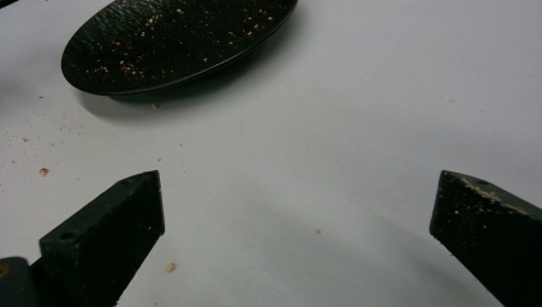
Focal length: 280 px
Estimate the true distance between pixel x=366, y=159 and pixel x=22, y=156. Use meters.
~0.233 meters
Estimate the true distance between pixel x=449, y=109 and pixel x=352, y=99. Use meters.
~0.052 meters
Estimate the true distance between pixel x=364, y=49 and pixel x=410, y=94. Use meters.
~0.053 meters
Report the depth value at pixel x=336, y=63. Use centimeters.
~19.1 centimeters
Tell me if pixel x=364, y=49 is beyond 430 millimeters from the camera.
no
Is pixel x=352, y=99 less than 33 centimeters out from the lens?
yes
